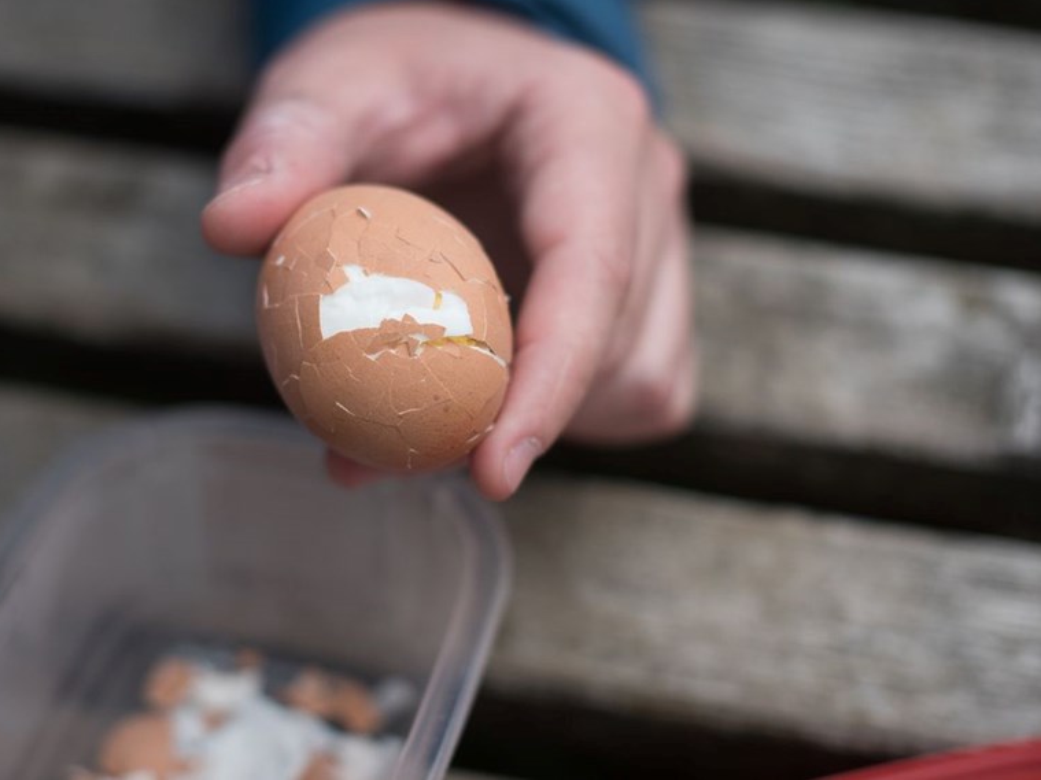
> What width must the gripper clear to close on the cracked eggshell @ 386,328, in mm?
Looks like 42 mm.
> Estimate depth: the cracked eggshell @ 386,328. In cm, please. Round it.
The camera is 33 cm from the cracked eggshell @ 386,328.
